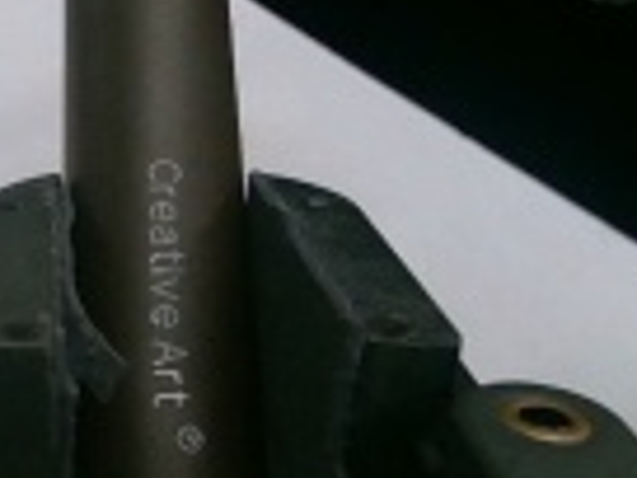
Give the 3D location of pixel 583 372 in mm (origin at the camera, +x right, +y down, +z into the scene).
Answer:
(76, 40, 335)

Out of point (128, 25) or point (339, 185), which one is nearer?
point (128, 25)

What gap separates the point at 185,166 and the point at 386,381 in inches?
1.07

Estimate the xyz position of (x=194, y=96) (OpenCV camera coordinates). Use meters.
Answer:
(-0.011, -0.013, 0.092)

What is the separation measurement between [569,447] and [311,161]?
297mm

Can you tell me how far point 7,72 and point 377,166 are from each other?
0.452 ft

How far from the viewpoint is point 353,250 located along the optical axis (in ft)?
0.276

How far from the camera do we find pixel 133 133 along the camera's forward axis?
89 millimetres

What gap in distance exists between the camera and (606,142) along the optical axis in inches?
30.69

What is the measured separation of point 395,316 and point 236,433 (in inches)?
0.67

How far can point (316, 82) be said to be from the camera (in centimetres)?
42.0

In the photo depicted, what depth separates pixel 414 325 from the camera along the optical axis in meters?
0.076

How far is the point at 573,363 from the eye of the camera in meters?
0.337

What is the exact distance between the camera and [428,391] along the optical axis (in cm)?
7.5

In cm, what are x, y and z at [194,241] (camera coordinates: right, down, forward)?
(-1.1, 0.0, 8.7)

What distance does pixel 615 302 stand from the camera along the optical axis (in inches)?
14.95

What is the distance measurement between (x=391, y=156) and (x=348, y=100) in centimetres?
3.7

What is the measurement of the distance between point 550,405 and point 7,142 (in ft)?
0.812

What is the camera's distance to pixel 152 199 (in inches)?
3.42
